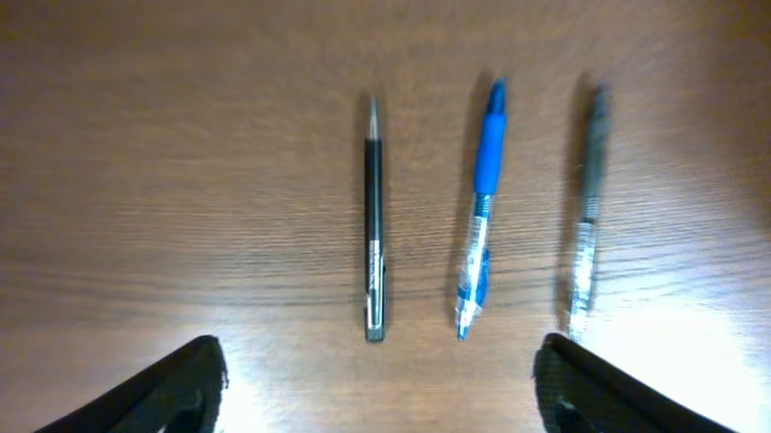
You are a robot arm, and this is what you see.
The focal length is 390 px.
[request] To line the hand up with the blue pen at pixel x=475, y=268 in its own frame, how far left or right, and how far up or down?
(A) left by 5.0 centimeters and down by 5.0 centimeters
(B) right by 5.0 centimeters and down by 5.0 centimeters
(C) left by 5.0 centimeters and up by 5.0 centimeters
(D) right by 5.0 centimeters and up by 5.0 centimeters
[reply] (B) right by 5.0 centimeters and down by 5.0 centimeters
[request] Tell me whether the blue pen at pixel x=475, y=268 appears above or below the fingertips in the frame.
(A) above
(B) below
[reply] (A) above
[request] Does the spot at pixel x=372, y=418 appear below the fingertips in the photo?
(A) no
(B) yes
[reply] (B) yes
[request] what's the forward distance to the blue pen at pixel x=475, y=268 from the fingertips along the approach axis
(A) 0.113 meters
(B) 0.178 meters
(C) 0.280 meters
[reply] (A) 0.113 meters
